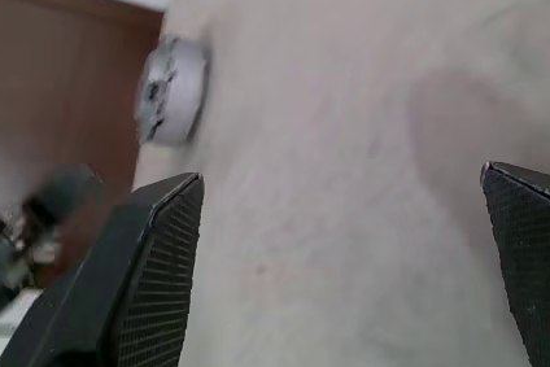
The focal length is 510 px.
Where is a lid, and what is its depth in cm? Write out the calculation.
Location: (173, 91)
Opposite edges: (138, 86), (204, 97)
Size in the image = √((204 − 138)² + (97 − 86)²) = 67 px
Actual size ≈ 5.3 cm
Depth = focal length × actual size / size in the image = 510 × 5.3 / 67 = 40.3 cm
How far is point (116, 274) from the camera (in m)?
0.064
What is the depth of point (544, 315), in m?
0.078
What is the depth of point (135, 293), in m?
0.064
